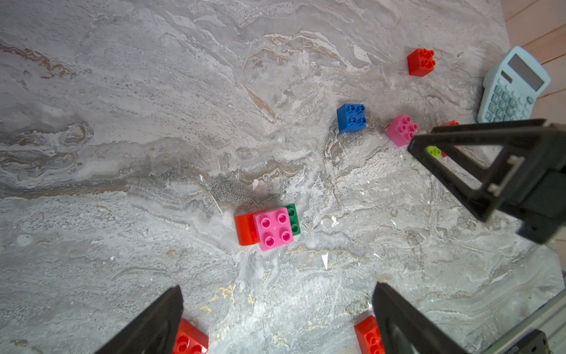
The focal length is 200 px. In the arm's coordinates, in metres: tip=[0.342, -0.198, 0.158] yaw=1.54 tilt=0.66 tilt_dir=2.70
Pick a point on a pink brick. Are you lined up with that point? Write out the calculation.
Pink brick: pixel (272, 221)
Spot straight below the gripper: (242, 245)
Offset right in the picture ≈ 0.021 m
Offset up in the picture ≈ 0.027 m
Picture right, in the arm's axes = (cos(yaw), sin(yaw)) = (cos(1.54), sin(1.54)) = (0.031, 1.000)
Picture up, in the arm's axes = (-sin(yaw), cos(yaw)) = (-1.000, 0.031)
Move = offset right × picture right + offset up × picture up = 0.021 × (0.031, 1.000) + 0.027 × (-1.000, 0.031) = (-0.026, 0.022) m
Goal = tip + move = (0.342, -0.198) + (-0.026, 0.022) = (0.316, -0.176) m
Distance to move = √((-0.026)² + 0.022²) = 0.034 m
Lined up (within 0.02 m)? 0.034 ≥ 0.02, so no
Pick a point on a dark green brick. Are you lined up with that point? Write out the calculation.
Dark green brick: pixel (295, 219)
Spot straight below the gripper: (242, 245)
Offset right in the picture ≈ 0.052 m
Offset up in the picture ≈ 0.028 m
Picture right, in the arm's axes = (cos(yaw), sin(yaw)) = (cos(1.54), sin(1.54)) = (0.031, 1.000)
Picture up, in the arm's axes = (-sin(yaw), cos(yaw)) = (-1.000, 0.031)
Move = offset right × picture right + offset up × picture up = 0.052 × (0.031, 1.000) + 0.028 × (-1.000, 0.031) = (-0.026, 0.053) m
Goal = tip + move = (0.342, -0.198) + (-0.026, 0.053) = (0.316, -0.145) m
Distance to move = √((-0.026)² + 0.053²) = 0.059 m
Lined up (within 0.02 m)? 0.059 ≥ 0.02, so no
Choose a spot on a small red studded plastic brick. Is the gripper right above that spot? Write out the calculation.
Small red studded plastic brick: pixel (421, 62)
Spot straight below the gripper: (242, 245)
Offset right in the picture ≈ 0.274 m
Offset up in the picture ≈ 0.253 m
Picture right, in the arm's axes = (cos(yaw), sin(yaw)) = (cos(1.54), sin(1.54)) = (0.031, 1.000)
Picture up, in the arm's axes = (-sin(yaw), cos(yaw)) = (-1.000, 0.031)
Move = offset right × picture right + offset up × picture up = 0.274 × (0.031, 1.000) + 0.253 × (-1.000, 0.031) = (-0.245, 0.282) m
Goal = tip + move = (0.342, -0.198) + (-0.245, 0.282) = (0.097, 0.084) m
Distance to move = √((-0.245)² + 0.282²) = 0.374 m
Lined up (within 0.02 m)? 0.374 ≥ 0.02, so no
